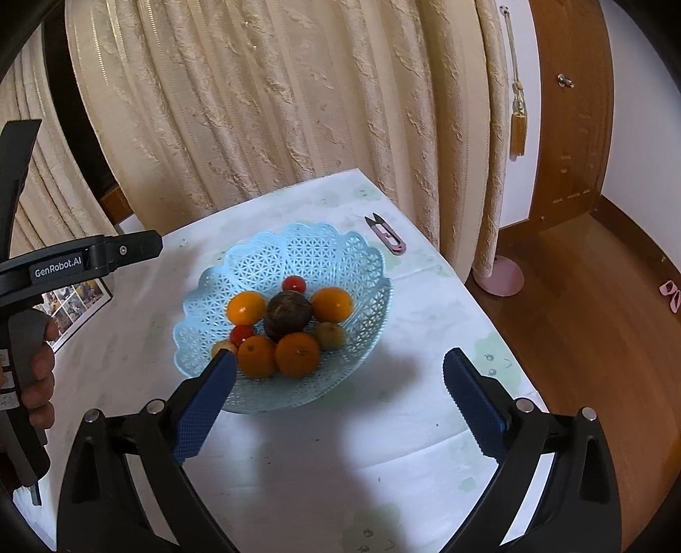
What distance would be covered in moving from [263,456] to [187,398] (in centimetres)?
15.1

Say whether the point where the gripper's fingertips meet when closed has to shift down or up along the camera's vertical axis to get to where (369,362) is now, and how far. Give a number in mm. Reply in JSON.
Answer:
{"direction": "down", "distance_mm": 36}

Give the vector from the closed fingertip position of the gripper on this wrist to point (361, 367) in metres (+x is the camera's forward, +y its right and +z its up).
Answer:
(0.089, 0.020, -0.040)

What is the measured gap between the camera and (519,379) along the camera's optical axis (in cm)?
17.1

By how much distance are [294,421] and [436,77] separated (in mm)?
855

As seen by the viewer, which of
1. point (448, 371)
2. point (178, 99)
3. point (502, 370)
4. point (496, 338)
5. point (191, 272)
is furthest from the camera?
point (178, 99)

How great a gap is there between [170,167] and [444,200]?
867 mm

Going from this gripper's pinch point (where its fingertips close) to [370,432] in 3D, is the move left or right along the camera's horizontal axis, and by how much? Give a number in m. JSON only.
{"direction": "right", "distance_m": 0.024}

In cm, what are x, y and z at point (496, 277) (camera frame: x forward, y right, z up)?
(108.8, 75.3, 1.0)

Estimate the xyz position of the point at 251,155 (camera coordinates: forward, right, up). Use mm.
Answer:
(665, -247, 357)

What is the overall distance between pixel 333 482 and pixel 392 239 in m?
0.280

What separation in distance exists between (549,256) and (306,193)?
1.399 m

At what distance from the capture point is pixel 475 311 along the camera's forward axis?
23.1 cm

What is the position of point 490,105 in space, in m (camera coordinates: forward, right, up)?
(0.555, 0.458, 0.521)

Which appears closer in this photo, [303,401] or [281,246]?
[303,401]

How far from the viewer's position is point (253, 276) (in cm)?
30.3

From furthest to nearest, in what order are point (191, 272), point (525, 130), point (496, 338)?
1. point (525, 130)
2. point (191, 272)
3. point (496, 338)

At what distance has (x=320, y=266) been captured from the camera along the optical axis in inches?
11.66

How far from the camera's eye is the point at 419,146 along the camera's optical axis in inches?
26.41

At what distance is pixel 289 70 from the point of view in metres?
0.473

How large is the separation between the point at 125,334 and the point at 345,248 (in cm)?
38.3

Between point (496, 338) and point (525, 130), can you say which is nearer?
point (496, 338)

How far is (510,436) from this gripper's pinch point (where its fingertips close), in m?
0.090

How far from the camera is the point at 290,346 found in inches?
8.18

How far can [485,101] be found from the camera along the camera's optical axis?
54.0cm

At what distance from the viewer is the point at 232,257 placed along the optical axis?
0.963 ft

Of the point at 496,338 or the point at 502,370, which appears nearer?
the point at 502,370
